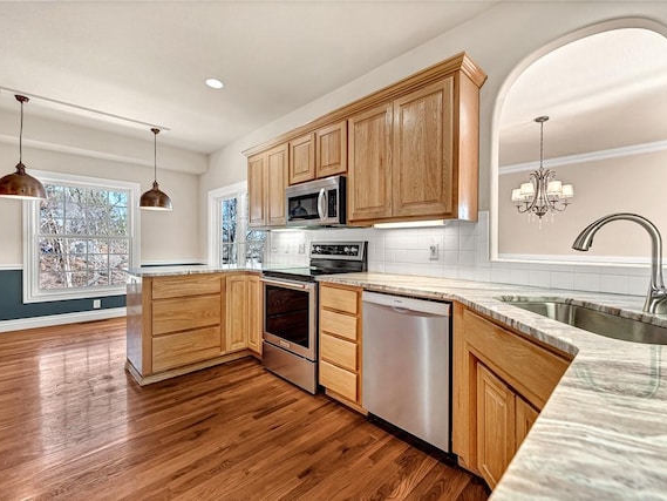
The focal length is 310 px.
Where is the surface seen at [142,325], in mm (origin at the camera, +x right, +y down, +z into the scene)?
(-1556, 613, 2606)

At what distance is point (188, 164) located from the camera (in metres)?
5.25

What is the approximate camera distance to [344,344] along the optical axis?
2186 mm

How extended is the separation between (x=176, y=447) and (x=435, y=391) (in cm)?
150

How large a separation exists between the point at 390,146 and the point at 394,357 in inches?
55.9

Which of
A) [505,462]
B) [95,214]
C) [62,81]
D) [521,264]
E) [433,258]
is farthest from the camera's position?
[95,214]

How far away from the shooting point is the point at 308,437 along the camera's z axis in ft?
6.24

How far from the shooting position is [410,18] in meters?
2.15

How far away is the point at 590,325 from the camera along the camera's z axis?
1.40 metres

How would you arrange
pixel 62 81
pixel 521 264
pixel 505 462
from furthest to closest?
1. pixel 62 81
2. pixel 521 264
3. pixel 505 462

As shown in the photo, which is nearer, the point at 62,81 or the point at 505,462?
the point at 505,462

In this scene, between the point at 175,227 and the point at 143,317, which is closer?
the point at 143,317

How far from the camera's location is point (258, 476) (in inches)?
62.2

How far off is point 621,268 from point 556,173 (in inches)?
181

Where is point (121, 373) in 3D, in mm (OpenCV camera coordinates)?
(-1883, 1095, 2845)

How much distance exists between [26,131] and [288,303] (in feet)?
13.0

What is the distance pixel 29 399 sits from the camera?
2.36m

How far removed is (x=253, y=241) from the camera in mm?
4457

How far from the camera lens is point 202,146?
196 inches

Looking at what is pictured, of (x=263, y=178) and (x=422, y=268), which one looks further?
(x=263, y=178)

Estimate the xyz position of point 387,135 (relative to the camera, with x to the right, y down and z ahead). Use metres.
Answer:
(0.39, -0.82, 2.23)

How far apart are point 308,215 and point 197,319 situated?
1.39 m

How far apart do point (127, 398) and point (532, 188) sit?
4.77 m
